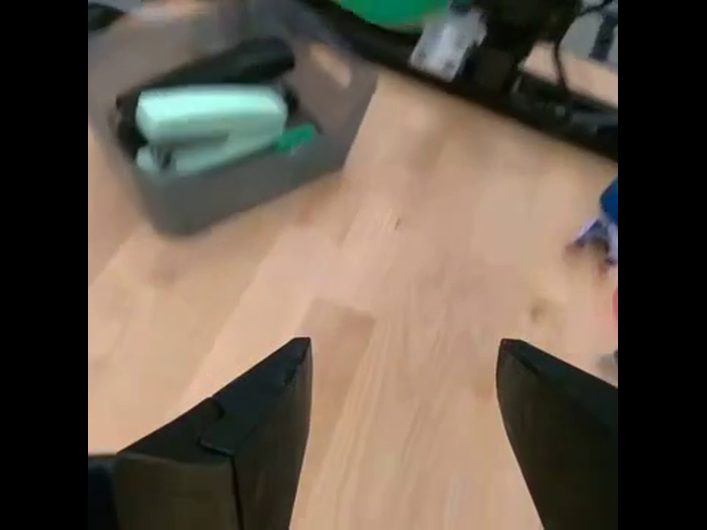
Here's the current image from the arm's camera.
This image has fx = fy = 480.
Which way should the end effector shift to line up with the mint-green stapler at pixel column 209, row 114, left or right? left
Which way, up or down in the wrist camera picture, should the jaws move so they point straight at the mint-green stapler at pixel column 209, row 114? up
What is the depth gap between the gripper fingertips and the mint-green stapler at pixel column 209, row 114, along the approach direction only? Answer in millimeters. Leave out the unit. 266
